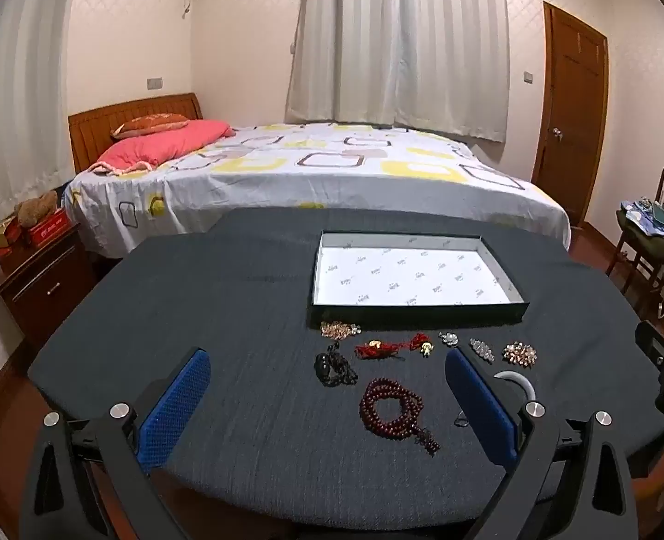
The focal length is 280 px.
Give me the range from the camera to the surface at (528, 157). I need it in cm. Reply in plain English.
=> As far as I can tell, the surface at (528, 157) is 183.5cm from the camera.
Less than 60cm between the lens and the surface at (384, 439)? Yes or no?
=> yes
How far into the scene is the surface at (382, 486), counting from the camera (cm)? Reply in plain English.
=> Relative to the camera, the surface at (382, 486) sits at a depth of 20.1cm.
